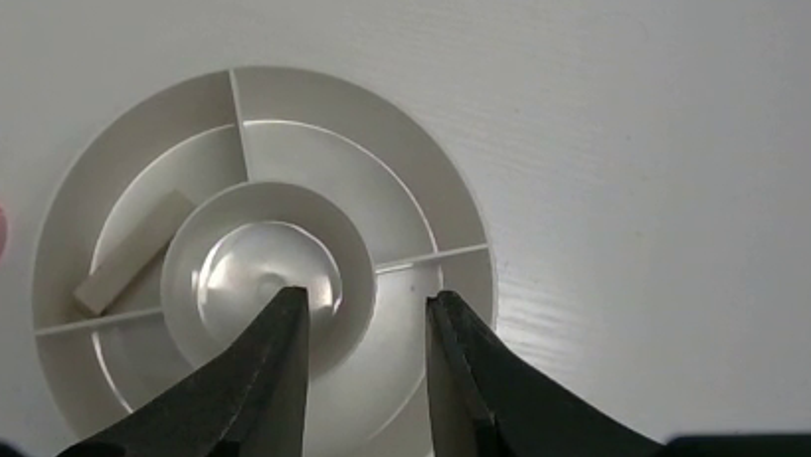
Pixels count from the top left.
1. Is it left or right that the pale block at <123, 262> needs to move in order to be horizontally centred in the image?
right
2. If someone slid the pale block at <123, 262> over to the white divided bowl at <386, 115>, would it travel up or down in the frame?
up
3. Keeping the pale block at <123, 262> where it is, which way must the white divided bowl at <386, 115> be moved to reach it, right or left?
left
